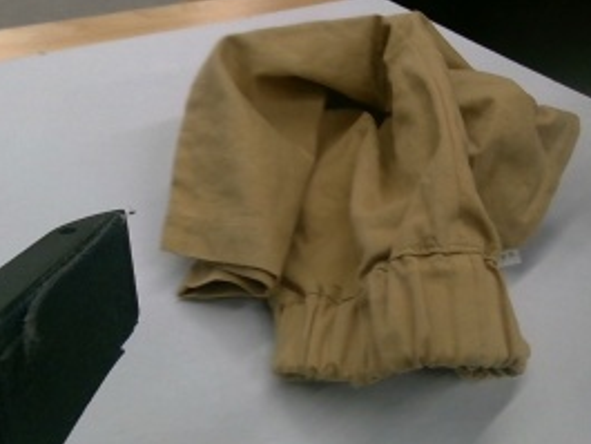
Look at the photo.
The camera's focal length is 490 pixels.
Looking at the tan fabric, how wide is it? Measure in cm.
18.9 centimetres

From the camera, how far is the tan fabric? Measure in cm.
25.3 centimetres

